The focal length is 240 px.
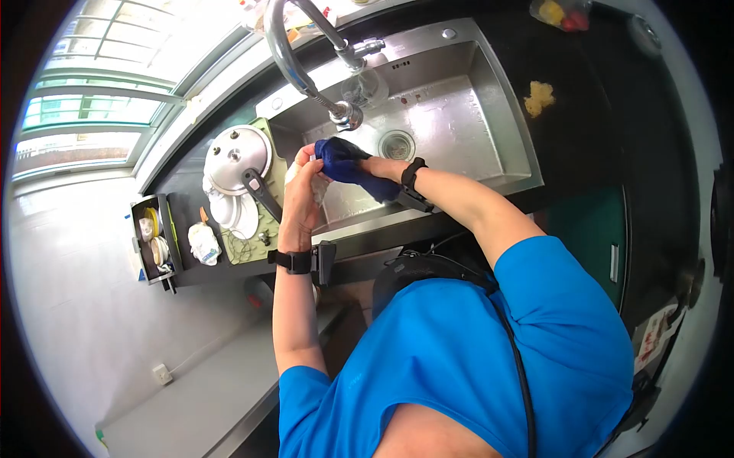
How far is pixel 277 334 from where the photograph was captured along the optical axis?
1.080 ft

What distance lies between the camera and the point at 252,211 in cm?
61.9

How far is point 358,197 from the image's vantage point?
754 mm

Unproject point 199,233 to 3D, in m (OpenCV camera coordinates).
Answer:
(-0.635, 0.031, 0.694)

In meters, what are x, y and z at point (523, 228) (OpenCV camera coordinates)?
(0.163, 0.003, 0.215)

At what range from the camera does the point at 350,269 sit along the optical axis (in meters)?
1.715

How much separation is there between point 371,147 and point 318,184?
0.384 metres

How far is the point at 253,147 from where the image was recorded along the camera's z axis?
55.2 cm

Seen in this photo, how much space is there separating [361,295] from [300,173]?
56.15 inches

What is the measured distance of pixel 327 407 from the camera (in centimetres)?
21.2

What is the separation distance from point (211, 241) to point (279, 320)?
22.47 inches

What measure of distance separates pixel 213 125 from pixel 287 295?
2.298 ft

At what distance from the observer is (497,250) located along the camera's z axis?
0.232 m

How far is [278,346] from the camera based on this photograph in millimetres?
323

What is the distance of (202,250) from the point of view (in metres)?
0.684

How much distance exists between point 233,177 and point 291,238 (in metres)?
0.441

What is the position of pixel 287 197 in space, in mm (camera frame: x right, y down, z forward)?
(-126, -41, 334)

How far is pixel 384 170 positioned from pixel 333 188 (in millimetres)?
344
